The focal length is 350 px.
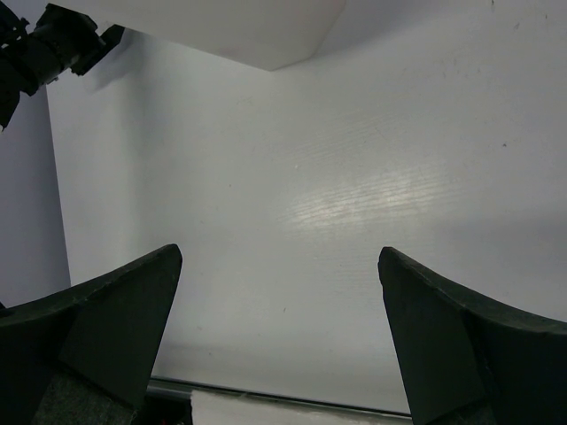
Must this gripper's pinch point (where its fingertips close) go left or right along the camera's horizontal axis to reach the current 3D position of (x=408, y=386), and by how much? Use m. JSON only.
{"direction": "right", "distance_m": 0.044}

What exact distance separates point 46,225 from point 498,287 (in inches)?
33.22

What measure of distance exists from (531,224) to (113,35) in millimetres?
591

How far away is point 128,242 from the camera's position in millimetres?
609

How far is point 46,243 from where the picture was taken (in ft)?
2.439

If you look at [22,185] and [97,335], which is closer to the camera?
[97,335]

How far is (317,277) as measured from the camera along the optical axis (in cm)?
40.2

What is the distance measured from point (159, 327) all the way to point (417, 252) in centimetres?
27.2

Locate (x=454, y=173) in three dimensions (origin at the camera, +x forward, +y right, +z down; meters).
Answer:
(0.318, 0.150, -0.034)

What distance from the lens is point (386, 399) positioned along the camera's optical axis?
363 mm

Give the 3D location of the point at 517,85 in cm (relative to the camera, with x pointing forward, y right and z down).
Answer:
(28.9, 19.0, -10.5)

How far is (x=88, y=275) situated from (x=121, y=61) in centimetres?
41.6

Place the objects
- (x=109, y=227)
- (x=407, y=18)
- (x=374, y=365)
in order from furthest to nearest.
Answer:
(x=109, y=227) > (x=374, y=365) > (x=407, y=18)

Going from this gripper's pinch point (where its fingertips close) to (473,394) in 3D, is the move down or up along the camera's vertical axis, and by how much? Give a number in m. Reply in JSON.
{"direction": "down", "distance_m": 0.020}

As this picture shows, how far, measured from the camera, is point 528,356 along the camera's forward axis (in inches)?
2.16

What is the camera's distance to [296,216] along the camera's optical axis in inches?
16.32

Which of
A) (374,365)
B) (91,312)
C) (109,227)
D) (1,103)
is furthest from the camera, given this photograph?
(109,227)

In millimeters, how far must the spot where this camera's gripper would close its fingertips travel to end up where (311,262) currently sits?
262

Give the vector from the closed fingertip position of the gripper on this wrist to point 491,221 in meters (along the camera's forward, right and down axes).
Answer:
(0.155, 0.182, -0.009)

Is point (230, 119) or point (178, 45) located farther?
point (178, 45)

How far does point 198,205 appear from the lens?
50.6cm

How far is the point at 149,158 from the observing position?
565mm

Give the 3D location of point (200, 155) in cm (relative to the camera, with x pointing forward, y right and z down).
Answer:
(49.9, -13.0, -7.8)

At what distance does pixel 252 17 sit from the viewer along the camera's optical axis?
0.290 meters

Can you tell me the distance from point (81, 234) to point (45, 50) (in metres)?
0.370

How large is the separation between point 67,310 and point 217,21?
0.876 feet

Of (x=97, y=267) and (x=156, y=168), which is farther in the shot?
(x=97, y=267)
